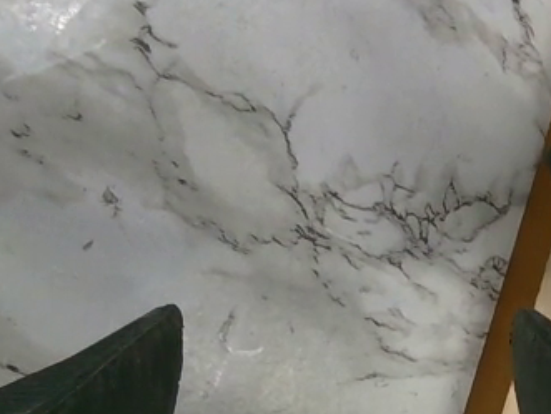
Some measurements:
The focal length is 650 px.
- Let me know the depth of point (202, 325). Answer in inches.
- Looks like 8.2 in.
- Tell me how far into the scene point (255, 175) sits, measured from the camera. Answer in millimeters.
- It's 207 mm away.
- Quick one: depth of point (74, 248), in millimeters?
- It's about 193 mm away.
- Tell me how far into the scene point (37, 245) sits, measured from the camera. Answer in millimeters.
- Maybe 189 mm.
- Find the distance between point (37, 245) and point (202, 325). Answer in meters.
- Roughly 0.053 m in a straight line.
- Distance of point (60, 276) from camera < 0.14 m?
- no
